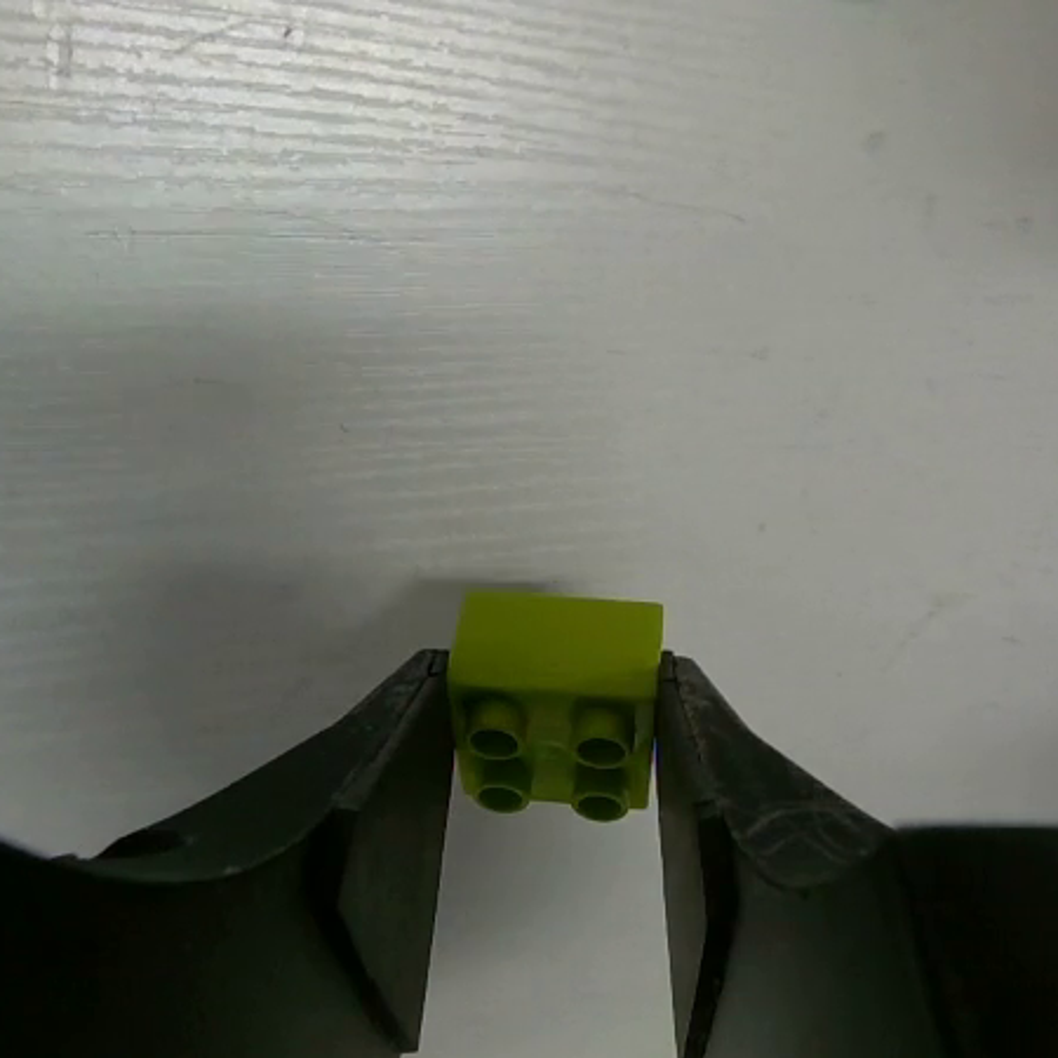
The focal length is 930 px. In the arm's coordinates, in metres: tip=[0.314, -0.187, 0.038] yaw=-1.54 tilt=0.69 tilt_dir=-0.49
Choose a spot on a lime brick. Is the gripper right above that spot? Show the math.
Lime brick: at (556, 708)
Going straight down, the gripper lands at: (555, 676)
Gap right in the picture: about -0.004 m
Gap up in the picture: about 0.000 m
Picture right, in the arm's axes = (cos(yaw), sin(yaw)) = (cos(-1.54), sin(-1.54)) = (0.031, -1.000)
Picture up, in the arm's axes = (-sin(yaw), cos(yaw)) = (1.000, 0.031)
Move = gap right * picture right + gap up * picture up = -0.004 * (0.031, -1.000) + 0.000 * (1.000, 0.031) = (0.000, 0.004) m
New position = tip + move = (0.314, -0.187) + (0.000, 0.004) = (0.314, -0.183) m
Length of the move = sqrt(0.000^2 + 0.004^2) = 0.004 m
Lined up (within 0.02 m)? 0.004 < 0.02, so yes
